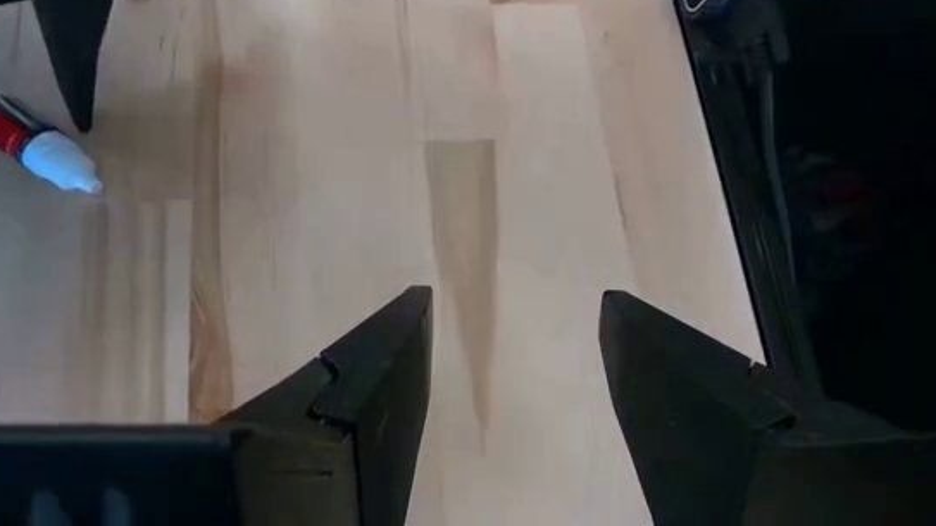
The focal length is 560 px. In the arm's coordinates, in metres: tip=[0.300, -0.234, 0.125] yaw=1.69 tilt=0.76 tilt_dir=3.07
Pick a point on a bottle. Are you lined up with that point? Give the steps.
Bottle: pixel (35, 147)
Spot straight below the gripper: (453, 385)
Error right in the image ~ -0.160 m
Error up in the image ~ 0.082 m
Image right, in the arm's axes = (cos(yaw), sin(yaw)) = (cos(1.69), sin(1.69)) = (-0.119, 0.993)
Image up, in the arm's axes = (-sin(yaw), cos(yaw)) = (-0.993, -0.119)
Move = error right * image right + error up * image up = -0.160 * (-0.119, 0.993) + 0.082 * (-0.993, -0.119) = (-0.062, -0.169) m
New position = tip + move = (0.300, -0.234) + (-0.062, -0.169) = (0.238, -0.403) m
Distance to move = sqrt((-0.062)**2 + (-0.169)**2) = 0.180 m
Lined up (within 0.02 m)? 0.180 >= 0.02, so no
